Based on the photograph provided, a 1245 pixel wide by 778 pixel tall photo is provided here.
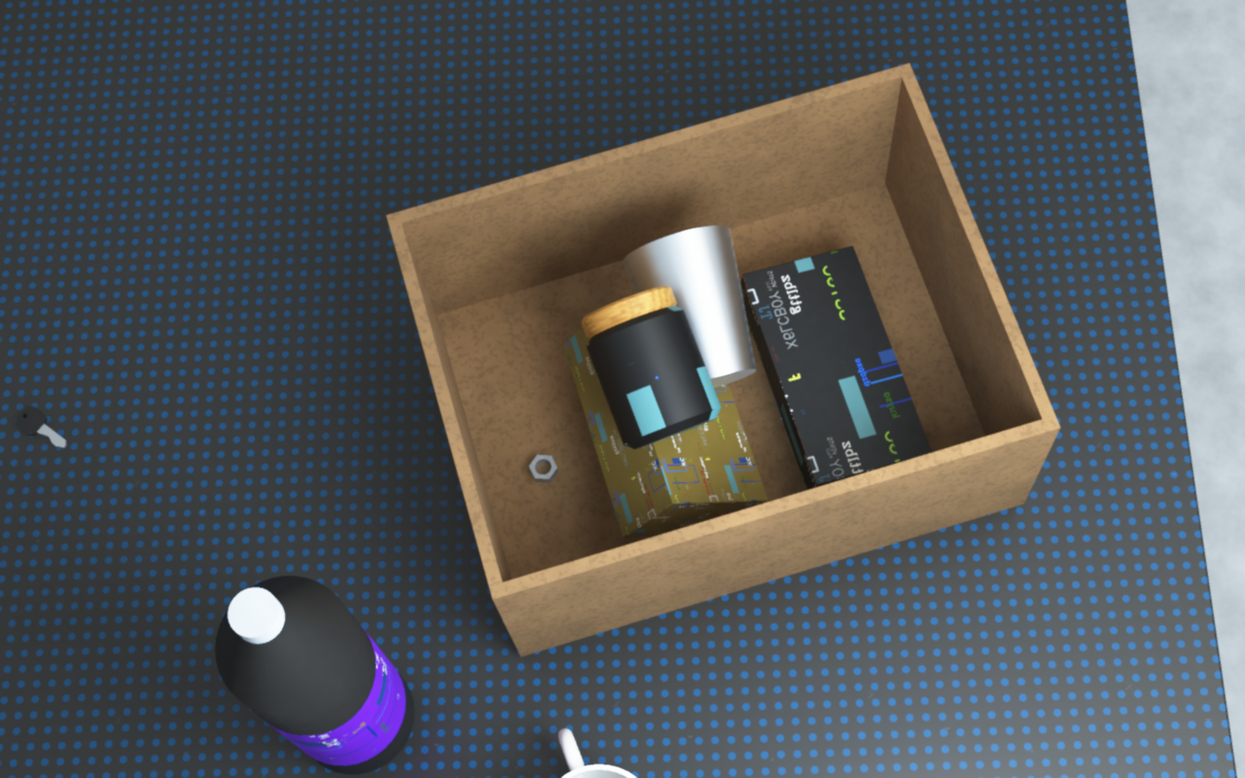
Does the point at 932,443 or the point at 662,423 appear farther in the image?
the point at 932,443

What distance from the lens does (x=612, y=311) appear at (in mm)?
1253

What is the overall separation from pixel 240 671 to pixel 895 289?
2.039 feet

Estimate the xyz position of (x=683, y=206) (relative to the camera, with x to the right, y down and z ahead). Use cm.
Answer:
(4.8, -14.3, 142.7)

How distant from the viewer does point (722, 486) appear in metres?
1.33

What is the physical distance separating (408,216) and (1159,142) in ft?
4.34

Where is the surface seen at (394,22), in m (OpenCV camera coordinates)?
(-0.198, -0.318, 1.582)

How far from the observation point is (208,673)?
4.534 feet

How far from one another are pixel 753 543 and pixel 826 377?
0.18m

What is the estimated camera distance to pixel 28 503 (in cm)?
144.1

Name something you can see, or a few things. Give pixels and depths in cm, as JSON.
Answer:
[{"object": "box", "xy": [832, 368], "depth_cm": 139.4}, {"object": "cup", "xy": [701, 295], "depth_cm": 131.2}]

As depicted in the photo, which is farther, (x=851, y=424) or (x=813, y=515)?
(x=851, y=424)

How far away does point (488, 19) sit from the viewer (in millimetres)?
1577

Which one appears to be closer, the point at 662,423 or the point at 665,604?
the point at 662,423

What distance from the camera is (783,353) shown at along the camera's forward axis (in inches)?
55.02

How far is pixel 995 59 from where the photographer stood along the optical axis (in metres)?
1.53

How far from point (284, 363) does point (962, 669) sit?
1.918ft

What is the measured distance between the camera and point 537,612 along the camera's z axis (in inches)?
50.13
